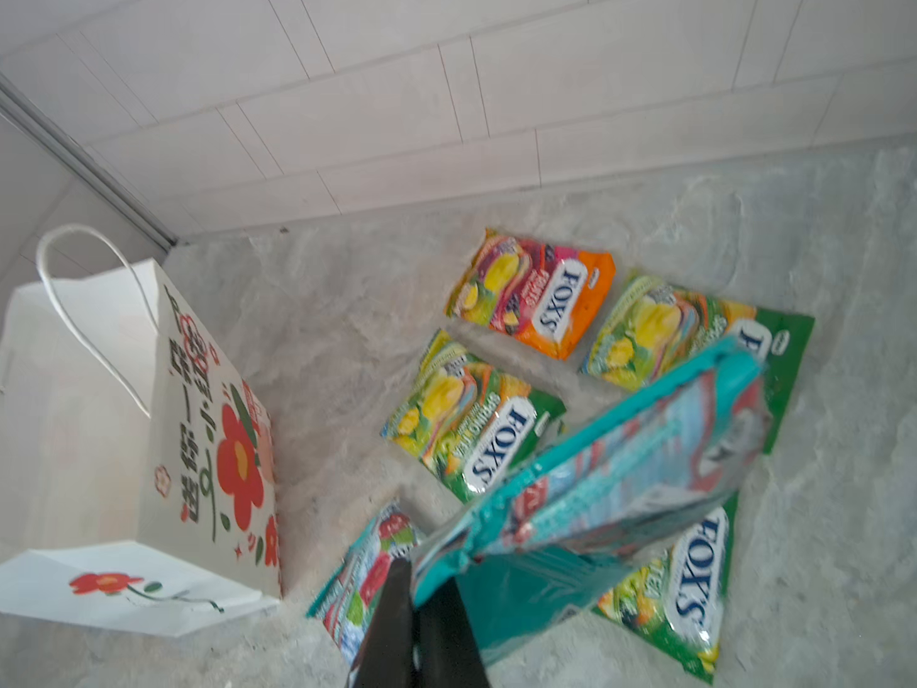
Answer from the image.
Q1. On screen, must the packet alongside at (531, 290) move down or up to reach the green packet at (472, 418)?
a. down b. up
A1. a

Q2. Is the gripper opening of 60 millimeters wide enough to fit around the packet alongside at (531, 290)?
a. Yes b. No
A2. b

